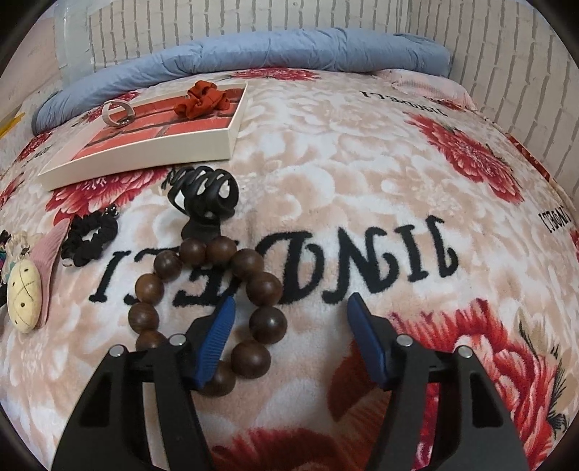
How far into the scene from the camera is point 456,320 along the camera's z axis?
108 millimetres

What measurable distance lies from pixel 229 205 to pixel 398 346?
123mm

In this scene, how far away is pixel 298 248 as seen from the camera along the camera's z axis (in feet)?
0.47

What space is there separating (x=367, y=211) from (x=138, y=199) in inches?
8.26

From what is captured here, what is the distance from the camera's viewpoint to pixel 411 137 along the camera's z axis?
281 mm

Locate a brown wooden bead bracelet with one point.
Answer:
(203, 301)

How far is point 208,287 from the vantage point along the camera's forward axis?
0.13 m

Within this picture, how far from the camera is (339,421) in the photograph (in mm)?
76

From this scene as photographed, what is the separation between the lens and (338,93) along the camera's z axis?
15.72 inches

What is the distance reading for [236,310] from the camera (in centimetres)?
11.9

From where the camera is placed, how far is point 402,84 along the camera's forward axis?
56.2 cm

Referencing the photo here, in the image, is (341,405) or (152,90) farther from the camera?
(152,90)

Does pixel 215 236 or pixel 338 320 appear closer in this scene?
pixel 338 320

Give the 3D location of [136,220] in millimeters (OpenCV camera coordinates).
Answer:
(-134, -15, 160)

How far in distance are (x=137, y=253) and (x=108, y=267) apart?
0.097 ft

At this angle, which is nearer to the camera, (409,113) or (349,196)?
(349,196)

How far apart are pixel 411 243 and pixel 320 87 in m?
0.44

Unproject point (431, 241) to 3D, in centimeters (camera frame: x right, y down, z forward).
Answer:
(11.2, 0.3, 15.1)
